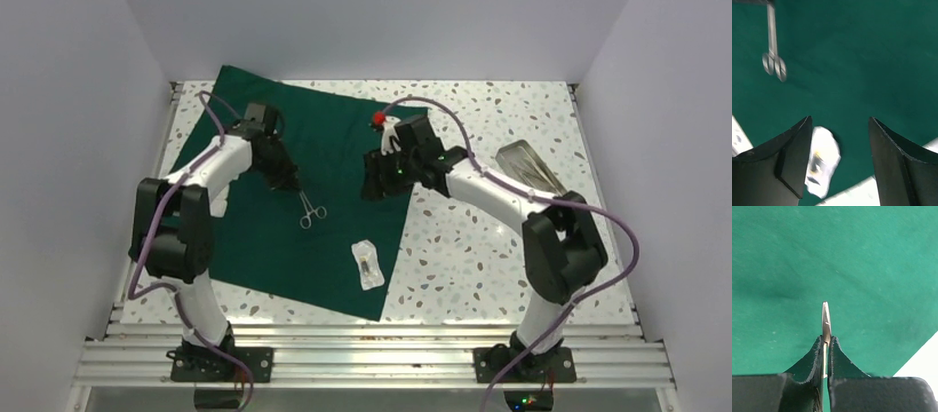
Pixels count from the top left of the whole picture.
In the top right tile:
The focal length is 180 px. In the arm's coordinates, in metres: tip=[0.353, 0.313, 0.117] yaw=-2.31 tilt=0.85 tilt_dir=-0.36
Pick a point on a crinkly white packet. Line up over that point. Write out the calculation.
Crinkly white packet: at (822, 162)
Spot straight below the gripper: (869, 106)
Offset right in the picture ≈ -0.074 m
Offset up in the picture ≈ -0.092 m
Picture right, in the arm's axes = (cos(yaw), sin(yaw)) = (cos(-2.31), sin(-2.31)) = (-0.674, -0.739)
Picture up, in the arm's axes = (-sin(yaw), cos(yaw)) = (0.739, -0.674)
Move = offset right × picture right + offset up × picture up = -0.074 × (-0.674, -0.739) + (-0.092) × (0.739, -0.674) = (-0.018, 0.117) m
New position = tip + move = (0.353, 0.313) + (-0.018, 0.117) = (0.335, 0.430) m
Length of the move = √((-0.018)² + 0.117²) = 0.118 m
Already lined up (within 0.02 m)? 0.118 ≥ 0.02, so no
